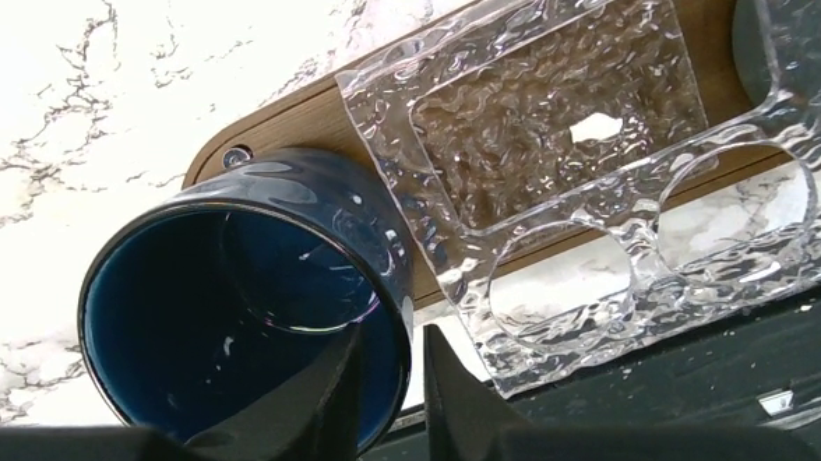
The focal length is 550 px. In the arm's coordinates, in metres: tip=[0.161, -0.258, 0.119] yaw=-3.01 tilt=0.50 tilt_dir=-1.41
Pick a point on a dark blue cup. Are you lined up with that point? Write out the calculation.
Dark blue cup: at (222, 291)
Spot straight below the gripper: (393, 335)
Offset right in the picture ≈ -0.069 m
Offset up in the picture ≈ -0.014 m, after correcting for the viewing angle (in raw pixels, the point is above the landing spot)
Picture right, in the arm's axes = (cos(yaw), sin(yaw)) = (cos(-3.01), sin(-3.01)) = (-0.991, -0.131)
Picture up, in the arm's axes = (-sin(yaw), cos(yaw)) = (0.131, -0.991)
Move = offset right · picture right + offset up · picture up = -0.069 · (-0.991, -0.131) + (-0.014) · (0.131, -0.991) = (0.067, 0.023) m
Target = tip + move = (0.161, -0.258) + (0.067, 0.023) = (0.228, -0.235) m
Distance to move = √(0.067² + 0.023²) = 0.071 m
Lined up (within 0.02 m)? 0.071 ≥ 0.02, so no
